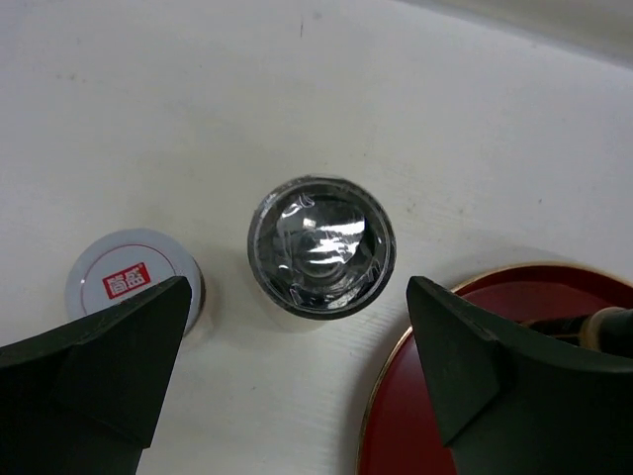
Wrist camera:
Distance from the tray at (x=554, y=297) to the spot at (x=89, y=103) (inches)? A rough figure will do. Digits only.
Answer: 16
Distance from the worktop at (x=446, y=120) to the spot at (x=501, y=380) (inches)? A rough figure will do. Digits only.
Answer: 12
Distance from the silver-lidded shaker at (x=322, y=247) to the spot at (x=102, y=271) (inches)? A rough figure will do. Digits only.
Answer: 4
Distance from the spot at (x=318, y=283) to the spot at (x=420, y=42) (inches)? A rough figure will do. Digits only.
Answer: 12
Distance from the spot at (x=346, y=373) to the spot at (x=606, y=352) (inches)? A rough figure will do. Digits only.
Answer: 6
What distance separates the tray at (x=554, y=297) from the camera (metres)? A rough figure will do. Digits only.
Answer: 0.30
